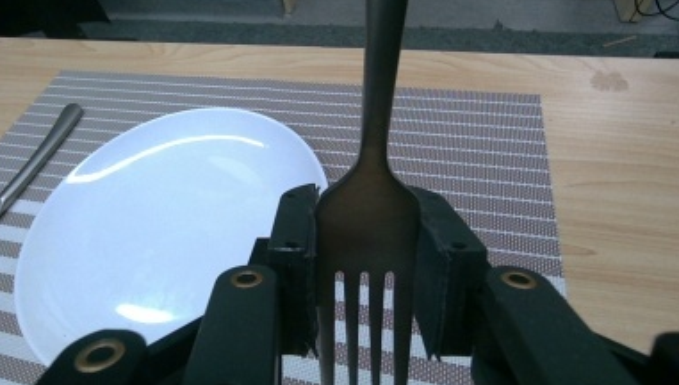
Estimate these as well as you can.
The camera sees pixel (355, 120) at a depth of 30 centimeters.
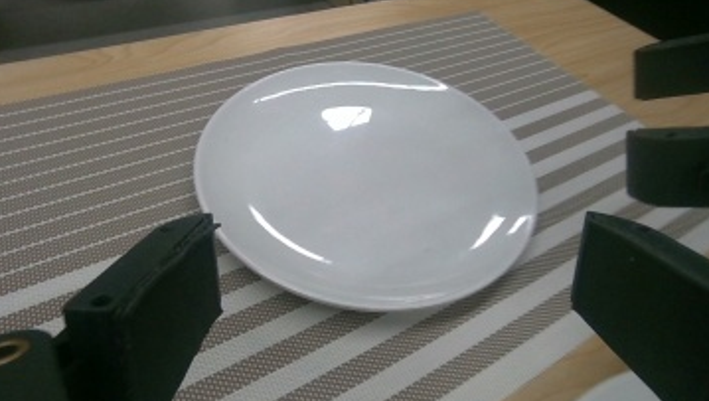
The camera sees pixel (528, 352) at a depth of 21 centimeters.
